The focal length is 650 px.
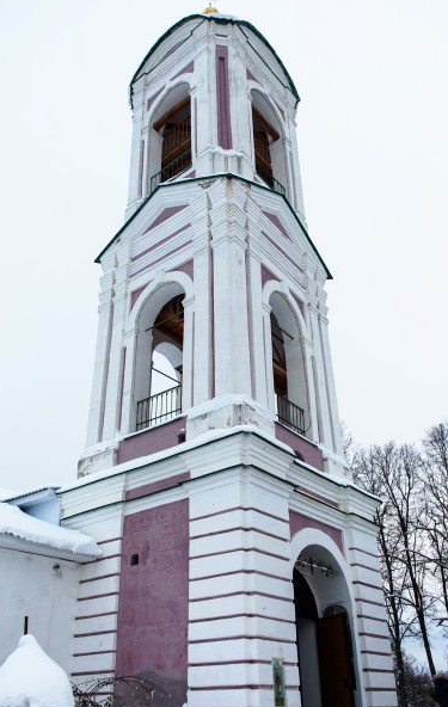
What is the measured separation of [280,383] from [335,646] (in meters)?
6.90

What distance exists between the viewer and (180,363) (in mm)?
17367

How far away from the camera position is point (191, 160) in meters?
17.0

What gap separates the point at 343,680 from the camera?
11.9 m

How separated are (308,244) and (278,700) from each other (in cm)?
1124

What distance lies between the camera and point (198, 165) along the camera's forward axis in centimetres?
1579

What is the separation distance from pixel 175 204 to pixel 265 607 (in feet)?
31.9

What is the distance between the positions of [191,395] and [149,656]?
15.0 feet

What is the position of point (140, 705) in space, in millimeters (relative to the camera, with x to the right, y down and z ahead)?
(-1309, 5502, 10034)

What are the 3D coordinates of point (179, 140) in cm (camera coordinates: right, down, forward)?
(-129, -620, 1880)

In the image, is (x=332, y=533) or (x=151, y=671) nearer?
(x=151, y=671)

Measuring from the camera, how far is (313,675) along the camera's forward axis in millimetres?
12652

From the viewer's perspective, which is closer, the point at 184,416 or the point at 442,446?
the point at 184,416

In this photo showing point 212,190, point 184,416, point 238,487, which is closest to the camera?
point 238,487

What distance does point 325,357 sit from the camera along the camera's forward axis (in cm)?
1604

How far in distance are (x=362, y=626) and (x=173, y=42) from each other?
16748mm

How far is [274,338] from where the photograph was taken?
17225 millimetres

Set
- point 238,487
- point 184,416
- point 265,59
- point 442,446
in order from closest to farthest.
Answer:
point 238,487
point 184,416
point 265,59
point 442,446

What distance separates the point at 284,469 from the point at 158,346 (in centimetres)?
671

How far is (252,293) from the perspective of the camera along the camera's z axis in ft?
44.3

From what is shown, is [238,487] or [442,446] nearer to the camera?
[238,487]

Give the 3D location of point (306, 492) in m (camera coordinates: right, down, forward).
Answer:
(1.55, 2.63, 12.21)

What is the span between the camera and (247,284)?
1353 centimetres
